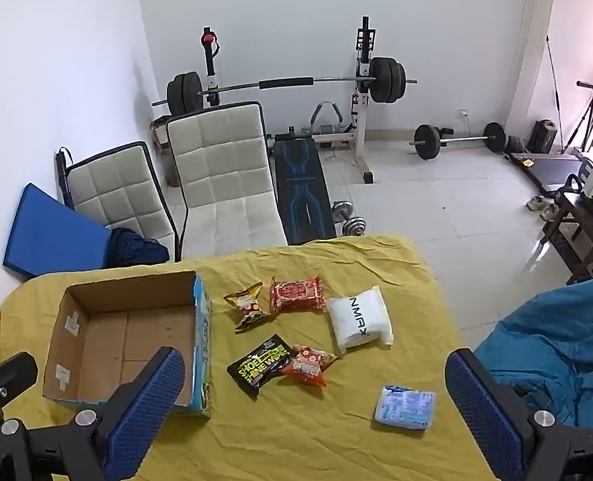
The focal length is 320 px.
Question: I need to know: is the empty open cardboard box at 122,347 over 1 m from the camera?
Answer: no

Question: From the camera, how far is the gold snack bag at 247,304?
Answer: About 591 mm.

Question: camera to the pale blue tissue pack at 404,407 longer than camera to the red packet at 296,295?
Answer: no

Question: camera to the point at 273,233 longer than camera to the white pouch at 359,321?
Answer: yes

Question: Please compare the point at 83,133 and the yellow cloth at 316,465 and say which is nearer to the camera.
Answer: The yellow cloth at 316,465, by the look of it.

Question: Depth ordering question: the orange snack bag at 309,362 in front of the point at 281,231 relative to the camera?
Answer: yes

